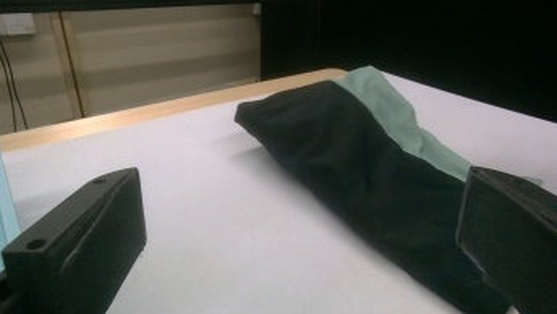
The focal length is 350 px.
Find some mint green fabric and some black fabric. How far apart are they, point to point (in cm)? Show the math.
Mint green fabric: at (365, 83), depth ≈ 36.0 cm
Black fabric: at (394, 196), depth ≈ 27.5 cm
Difference across the image ≈ 10.7 cm
Depth difference = 36.0 - 27.5 = 8.5 cm
Distance = √(difference across the image² + depth difference²) = √(10.7² + 8.5²) = 13.7 cm
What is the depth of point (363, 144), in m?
0.307
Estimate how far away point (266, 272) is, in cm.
24.3
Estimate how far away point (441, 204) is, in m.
0.277
